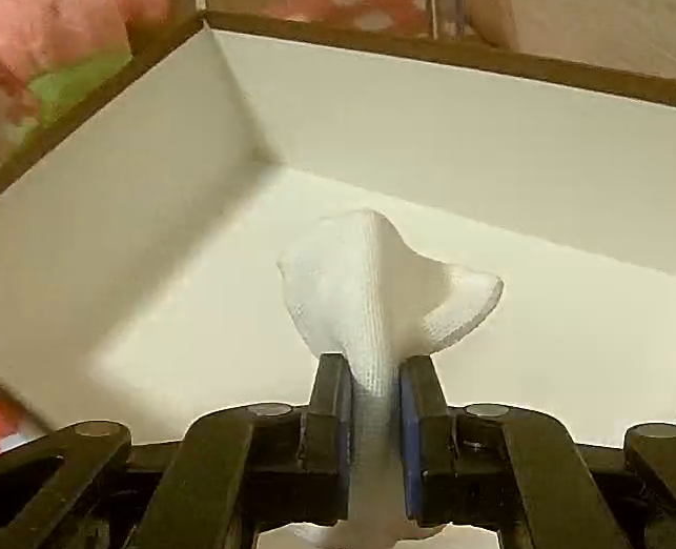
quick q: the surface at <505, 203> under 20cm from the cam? No.
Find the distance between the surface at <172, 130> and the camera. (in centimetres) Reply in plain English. Estimated at 44.6cm.
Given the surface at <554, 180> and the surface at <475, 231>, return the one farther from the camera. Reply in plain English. Farther: the surface at <475, 231>
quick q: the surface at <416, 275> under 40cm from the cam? Yes.
